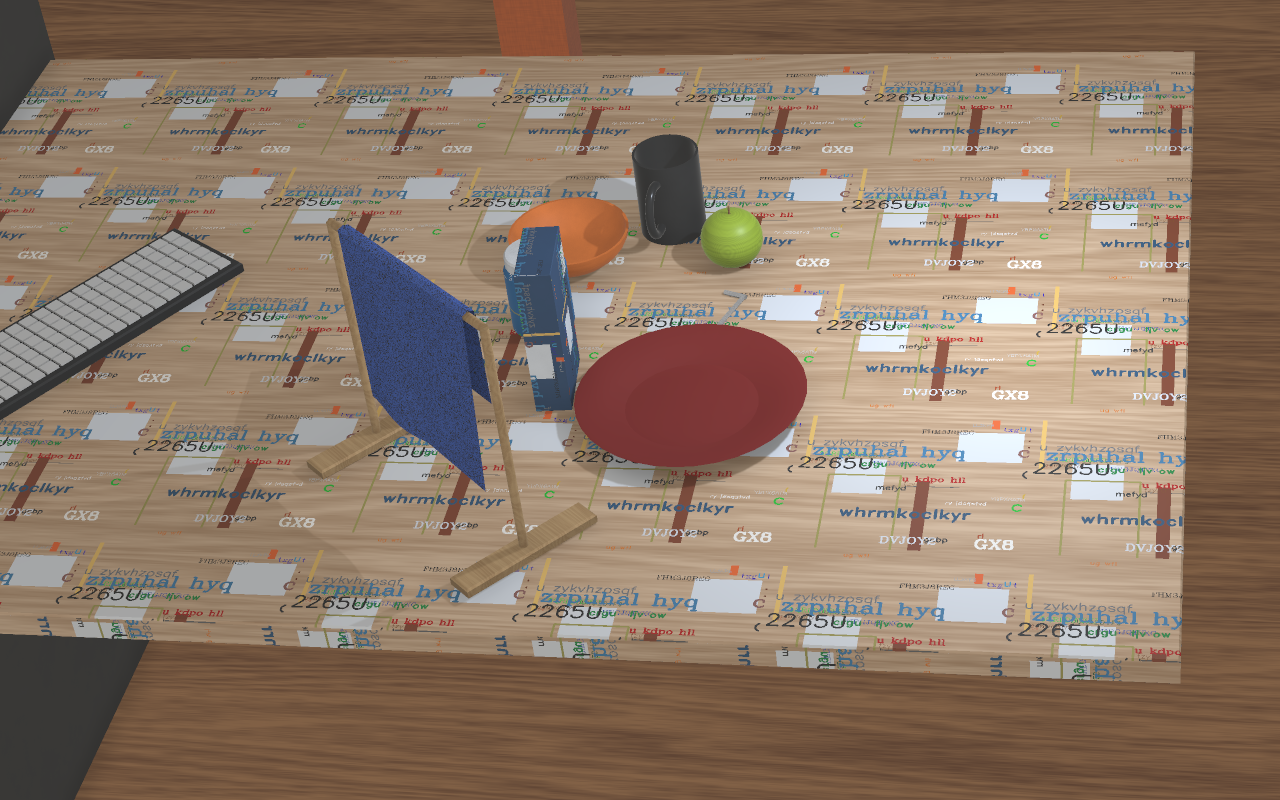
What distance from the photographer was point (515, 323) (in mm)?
2846

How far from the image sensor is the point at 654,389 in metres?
2.748

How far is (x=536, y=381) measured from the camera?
2721 mm

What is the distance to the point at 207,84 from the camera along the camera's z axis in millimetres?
3389

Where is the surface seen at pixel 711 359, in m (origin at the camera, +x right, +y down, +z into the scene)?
(0.077, -0.043, 2.775)

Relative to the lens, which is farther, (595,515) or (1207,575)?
(1207,575)

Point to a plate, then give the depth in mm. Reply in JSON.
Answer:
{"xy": [690, 395], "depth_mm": 2732}

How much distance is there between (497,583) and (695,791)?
1043 millimetres

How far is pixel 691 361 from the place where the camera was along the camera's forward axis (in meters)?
2.778

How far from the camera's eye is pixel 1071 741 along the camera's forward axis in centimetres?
348.8

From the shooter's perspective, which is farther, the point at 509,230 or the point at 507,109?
the point at 507,109

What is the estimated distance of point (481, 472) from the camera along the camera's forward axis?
251.6cm

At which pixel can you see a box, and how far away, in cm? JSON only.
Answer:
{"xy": [547, 318], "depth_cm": 267.0}

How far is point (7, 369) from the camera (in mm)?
2890

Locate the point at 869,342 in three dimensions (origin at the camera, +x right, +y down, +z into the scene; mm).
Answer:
(246, -62, 2778)

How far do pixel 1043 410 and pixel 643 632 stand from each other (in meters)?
0.501

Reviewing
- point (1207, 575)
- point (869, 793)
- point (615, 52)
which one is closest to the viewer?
point (869, 793)

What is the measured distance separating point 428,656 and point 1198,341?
1349 millimetres

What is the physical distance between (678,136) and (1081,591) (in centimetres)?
80.6
